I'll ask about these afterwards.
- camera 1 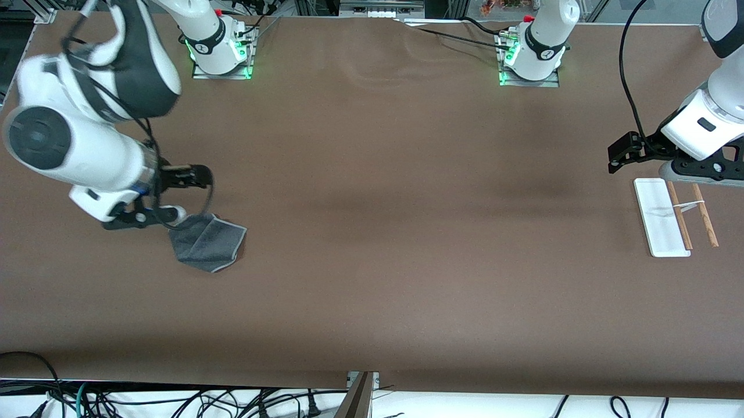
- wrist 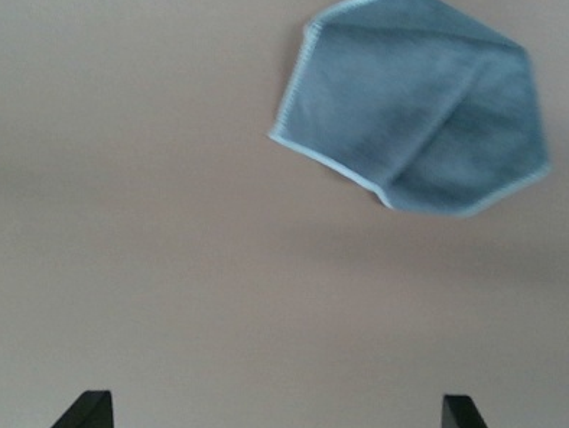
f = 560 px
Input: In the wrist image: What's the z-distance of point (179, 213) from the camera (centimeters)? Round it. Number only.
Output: 47
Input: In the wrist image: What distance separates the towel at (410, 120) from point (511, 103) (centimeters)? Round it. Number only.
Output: 8
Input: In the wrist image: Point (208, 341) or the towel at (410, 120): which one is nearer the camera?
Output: towel at (410, 120)
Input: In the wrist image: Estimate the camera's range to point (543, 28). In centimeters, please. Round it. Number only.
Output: 40
